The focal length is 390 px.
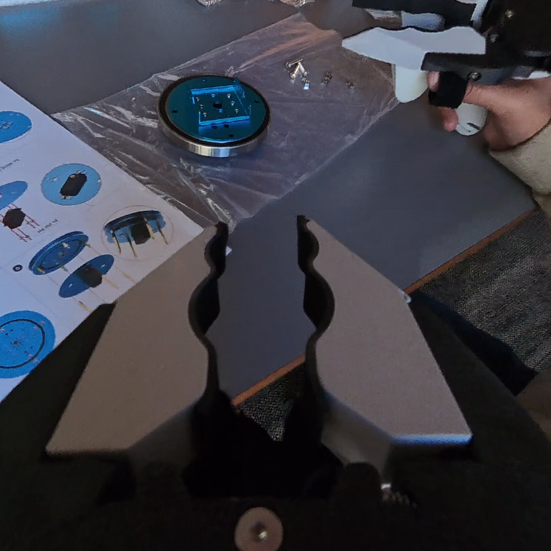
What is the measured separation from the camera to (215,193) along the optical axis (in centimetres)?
29.3

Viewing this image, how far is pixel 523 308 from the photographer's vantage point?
1.257 m

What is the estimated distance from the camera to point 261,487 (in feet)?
0.785

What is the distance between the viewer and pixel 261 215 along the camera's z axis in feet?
0.959

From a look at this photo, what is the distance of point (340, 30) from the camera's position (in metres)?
0.449

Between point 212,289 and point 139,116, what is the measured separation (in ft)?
0.909

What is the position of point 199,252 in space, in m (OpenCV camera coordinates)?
(-0.022, -0.007, 0.112)

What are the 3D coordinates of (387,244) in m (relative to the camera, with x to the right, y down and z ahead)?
(0.085, -0.025, 0.300)

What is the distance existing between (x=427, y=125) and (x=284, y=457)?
1.073 feet

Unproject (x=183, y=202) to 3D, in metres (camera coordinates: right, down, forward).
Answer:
(-0.069, -0.055, 0.284)

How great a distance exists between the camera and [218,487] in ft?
0.747

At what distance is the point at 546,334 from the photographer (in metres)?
1.223

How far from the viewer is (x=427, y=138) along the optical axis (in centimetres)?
37.3

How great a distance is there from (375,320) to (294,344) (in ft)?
0.524

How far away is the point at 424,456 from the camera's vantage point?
6.5 cm
